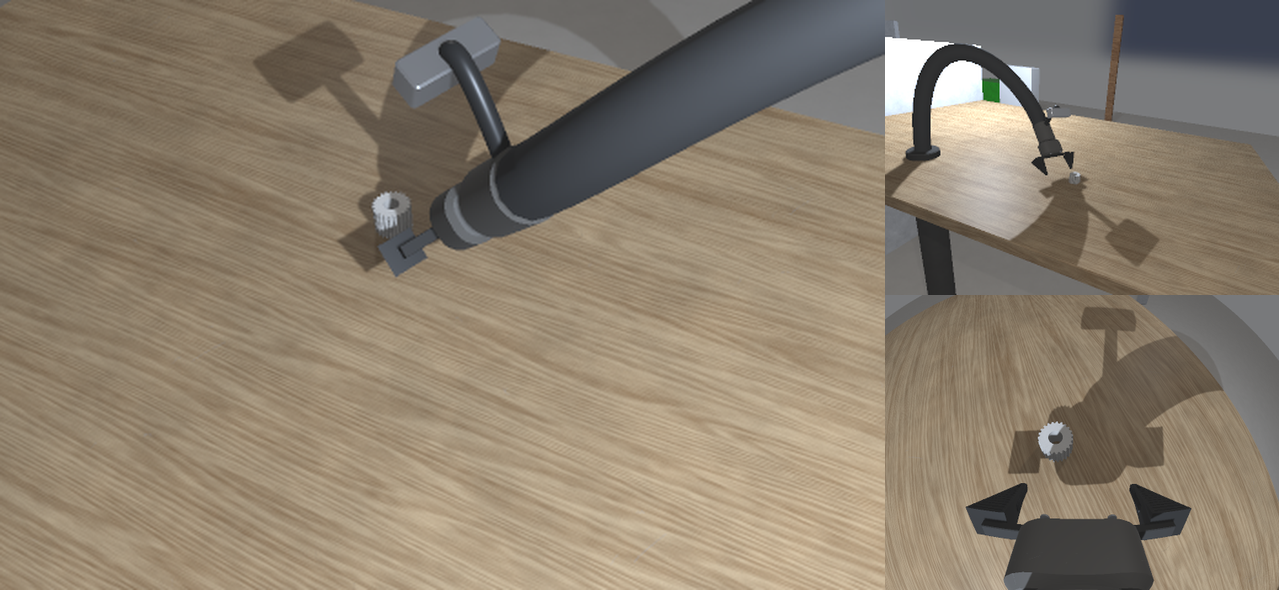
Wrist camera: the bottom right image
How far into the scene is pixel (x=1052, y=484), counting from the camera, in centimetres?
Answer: 15.9
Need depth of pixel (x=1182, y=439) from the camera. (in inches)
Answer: 7.3
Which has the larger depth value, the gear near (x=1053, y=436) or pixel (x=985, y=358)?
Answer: pixel (x=985, y=358)
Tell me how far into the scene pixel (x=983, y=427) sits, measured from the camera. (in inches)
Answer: 6.9
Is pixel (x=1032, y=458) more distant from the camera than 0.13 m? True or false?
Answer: true
